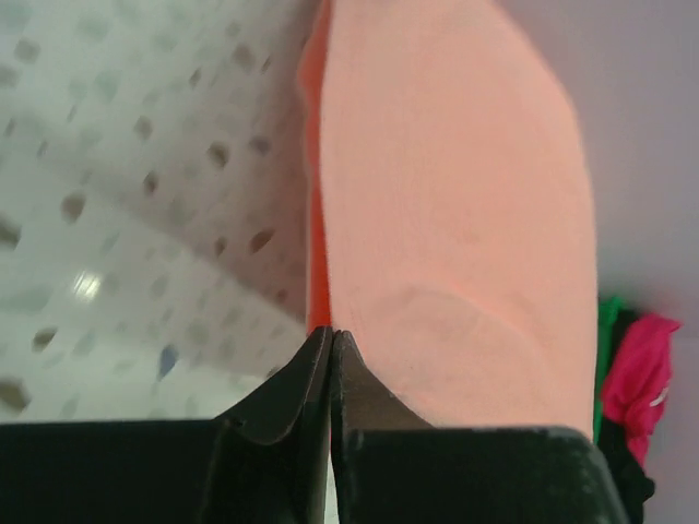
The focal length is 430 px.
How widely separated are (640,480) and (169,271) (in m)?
0.822

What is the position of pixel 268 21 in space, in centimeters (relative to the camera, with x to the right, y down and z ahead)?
(-7.7, -21.3, 36.8)

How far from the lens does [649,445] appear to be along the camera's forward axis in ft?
2.691

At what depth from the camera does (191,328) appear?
0.308m

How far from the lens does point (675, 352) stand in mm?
878

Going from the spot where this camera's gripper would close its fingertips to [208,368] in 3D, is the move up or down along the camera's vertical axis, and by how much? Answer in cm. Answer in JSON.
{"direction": "down", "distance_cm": 5.2}

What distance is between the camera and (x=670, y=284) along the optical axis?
72.5 cm

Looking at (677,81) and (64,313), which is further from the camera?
(677,81)

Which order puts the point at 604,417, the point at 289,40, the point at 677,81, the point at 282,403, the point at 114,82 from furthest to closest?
the point at 604,417 → the point at 677,81 → the point at 289,40 → the point at 114,82 → the point at 282,403

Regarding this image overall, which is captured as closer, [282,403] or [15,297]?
[282,403]

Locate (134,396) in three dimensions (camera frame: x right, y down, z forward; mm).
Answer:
(-147, 87, 279)

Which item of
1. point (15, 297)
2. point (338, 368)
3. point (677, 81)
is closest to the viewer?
point (338, 368)

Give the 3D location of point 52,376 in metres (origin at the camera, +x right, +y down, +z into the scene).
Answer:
(-0.180, 0.066, 0.250)

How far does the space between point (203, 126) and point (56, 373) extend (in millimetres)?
196

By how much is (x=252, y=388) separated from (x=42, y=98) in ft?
0.789

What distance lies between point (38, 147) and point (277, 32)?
21.9 cm

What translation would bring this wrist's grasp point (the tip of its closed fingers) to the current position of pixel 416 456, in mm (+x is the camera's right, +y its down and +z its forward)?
(13, -10, -116)

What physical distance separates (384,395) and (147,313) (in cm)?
24.9

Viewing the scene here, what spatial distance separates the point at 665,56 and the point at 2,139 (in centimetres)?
55.3

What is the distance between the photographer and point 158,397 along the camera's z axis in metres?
0.290

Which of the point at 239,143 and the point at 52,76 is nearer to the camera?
the point at 52,76

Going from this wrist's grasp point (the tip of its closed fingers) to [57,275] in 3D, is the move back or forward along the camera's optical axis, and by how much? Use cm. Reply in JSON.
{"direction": "forward", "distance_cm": 10.6}

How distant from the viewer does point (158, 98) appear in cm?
30.1

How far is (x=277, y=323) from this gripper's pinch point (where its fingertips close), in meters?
0.218

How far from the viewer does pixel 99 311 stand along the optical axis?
0.268 meters

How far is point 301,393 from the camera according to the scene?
0.088 metres

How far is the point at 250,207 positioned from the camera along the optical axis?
346 mm
